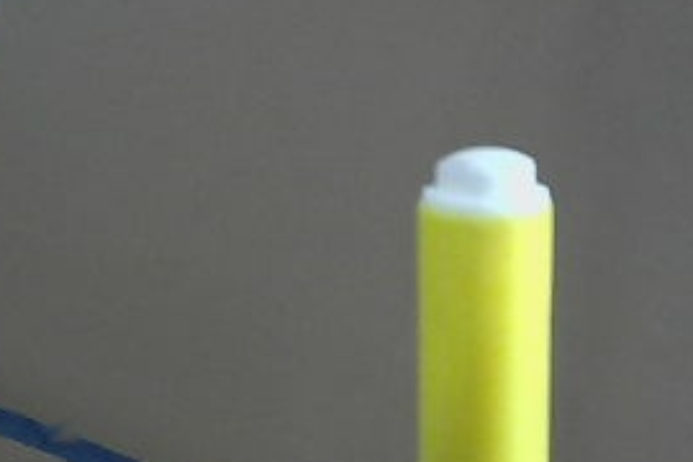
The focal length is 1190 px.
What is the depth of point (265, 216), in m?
0.474
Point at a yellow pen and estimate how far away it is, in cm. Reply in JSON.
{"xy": [486, 206], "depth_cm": 12.5}
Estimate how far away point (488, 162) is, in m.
0.127
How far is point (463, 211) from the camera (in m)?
0.126
